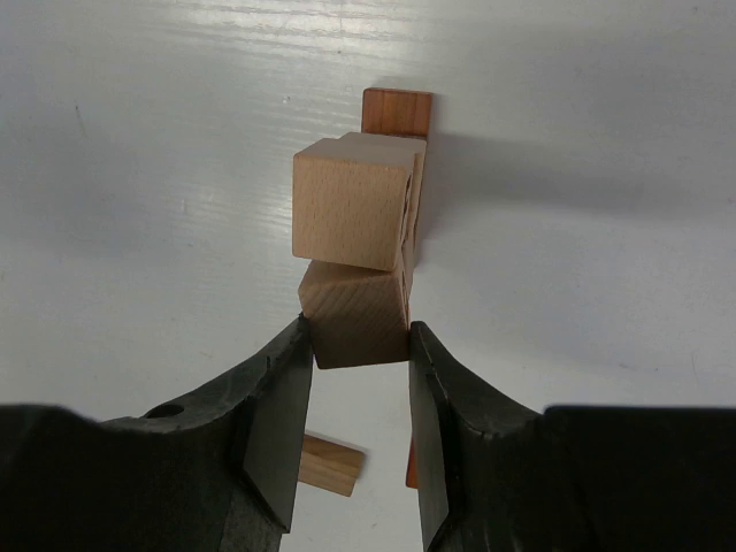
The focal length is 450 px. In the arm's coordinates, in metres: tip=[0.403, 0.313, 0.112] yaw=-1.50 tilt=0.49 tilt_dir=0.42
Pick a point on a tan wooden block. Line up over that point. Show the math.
Tan wooden block: pixel (359, 316)
Going straight down, the gripper lands at: (361, 329)
Error right in the image ≈ 0.002 m
Error up in the image ≈ 0.010 m
Image right, in the arm's axes = (cos(yaw), sin(yaw)) = (cos(-1.50), sin(-1.50)) = (0.071, -0.997)
Image up, in the arm's axes = (-sin(yaw), cos(yaw)) = (0.997, 0.071)
Move = error right × image right + error up × image up = 0.002 × (0.071, -0.997) + 0.010 × (0.997, 0.071) = (0.010, -0.001) m
Target = tip + move = (0.403, 0.313) + (0.010, -0.001) = (0.413, 0.312) m
Length of the move = √(0.010² + (-0.001)²) = 0.010 m
Already lined up (within 0.02 m)? 0.010 < 0.02, so yes
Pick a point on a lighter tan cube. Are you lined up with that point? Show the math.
Lighter tan cube: pixel (351, 212)
Going straight down, the gripper lands at: (361, 329)
Error right in the image ≈ 0.000 m
Error up in the image ≈ 0.042 m
Image right, in the arm's axes = (cos(yaw), sin(yaw)) = (cos(-1.50), sin(-1.50)) = (0.071, -0.997)
Image up, in the arm's axes = (-sin(yaw), cos(yaw)) = (0.997, 0.071)
Move = error right × image right + error up × image up = 0.000 × (0.071, -0.997) + 0.042 × (0.997, 0.071) = (0.042, 0.003) m
Target = tip + move = (0.403, 0.313) + (0.042, 0.003) = (0.445, 0.316) m
Length of the move = √(0.042² + 0.003²) = 0.042 m
Lined up (within 0.02 m)? 0.042 ≥ 0.02, so no
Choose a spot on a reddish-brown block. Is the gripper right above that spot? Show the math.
Reddish-brown block: pixel (397, 112)
Going straight down, the gripper lands at: (361, 329)
Error right in the image ≈ -0.001 m
Error up in the image ≈ 0.061 m
Image right, in the arm's axes = (cos(yaw), sin(yaw)) = (cos(-1.50), sin(-1.50)) = (0.071, -0.997)
Image up, in the arm's axes = (-sin(yaw), cos(yaw)) = (0.997, 0.071)
Move = error right × image right + error up × image up = -0.001 × (0.071, -0.997) + 0.061 × (0.997, 0.071) = (0.061, 0.005) m
Target = tip + move = (0.403, 0.313) + (0.061, 0.005) = (0.464, 0.318) m
Length of the move = √(0.061² + 0.005²) = 0.061 m
Lined up (within 0.02 m)? 0.061 ≥ 0.02, so no
